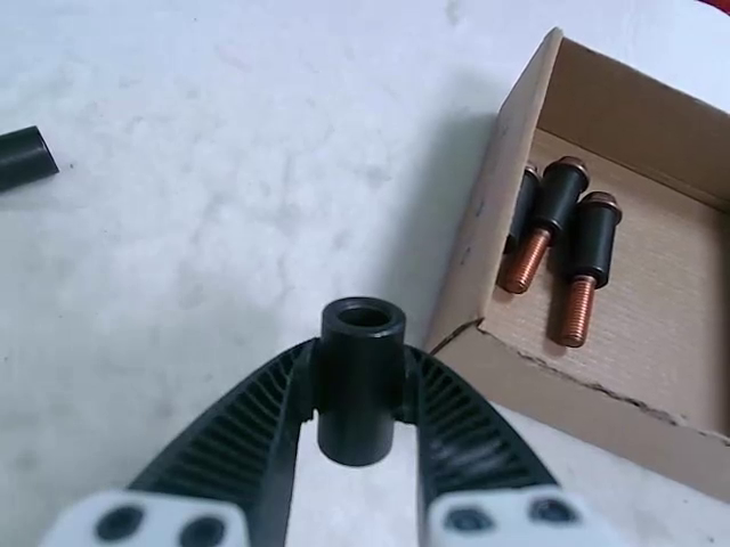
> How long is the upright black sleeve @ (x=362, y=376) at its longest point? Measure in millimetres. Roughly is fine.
42 millimetres.
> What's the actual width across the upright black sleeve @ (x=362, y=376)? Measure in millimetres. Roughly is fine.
22 millimetres.
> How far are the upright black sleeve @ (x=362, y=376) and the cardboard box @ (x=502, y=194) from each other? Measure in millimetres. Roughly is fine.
92 millimetres.
